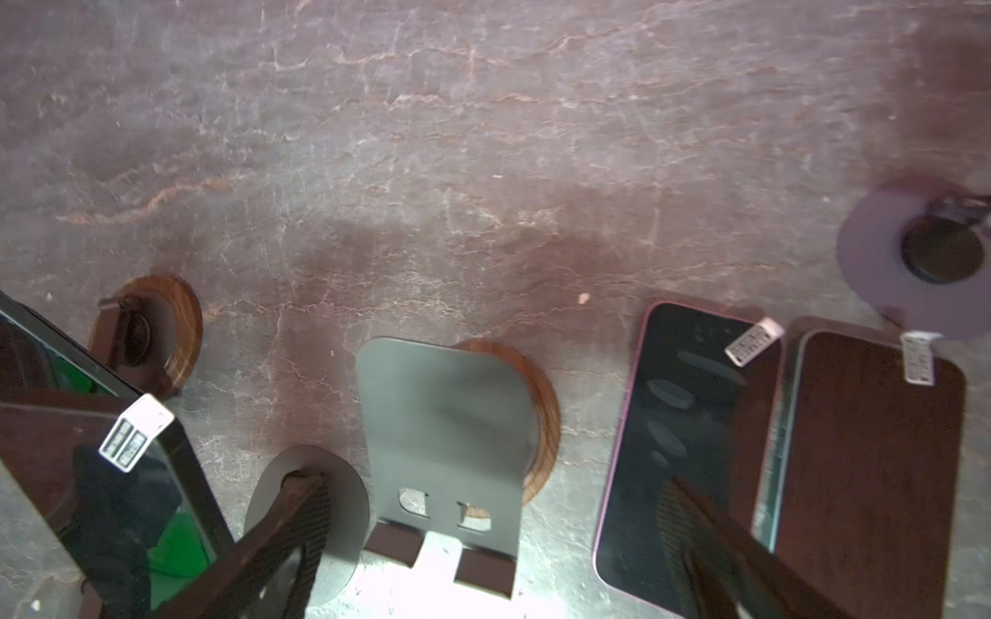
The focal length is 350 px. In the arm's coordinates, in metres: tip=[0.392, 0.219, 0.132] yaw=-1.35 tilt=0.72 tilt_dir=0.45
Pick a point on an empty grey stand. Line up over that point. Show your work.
Empty grey stand: at (445, 439)
Spot straight below the gripper: (504, 469)
Gap right in the image: about -0.023 m
Gap up in the image: about 0.009 m
Image right, in the arm's axes = (cos(yaw), sin(yaw)) = (cos(-1.35), sin(-1.35)) = (0.219, -0.976)
Image up, in the arm's axes = (-sin(yaw), cos(yaw)) = (0.976, 0.219)
Move = gap right * image right + gap up * image up = -0.023 * (0.219, -0.976) + 0.009 * (0.976, 0.219) = (0.004, 0.024) m
New position = tip + move = (0.392, 0.219) + (0.004, 0.024) = (0.396, 0.243) m
Length of the move = sqrt(0.004^2 + 0.024^2) = 0.024 m
Lined up to begin with (within 0.02 m)? 0.024 >= 0.02, so no
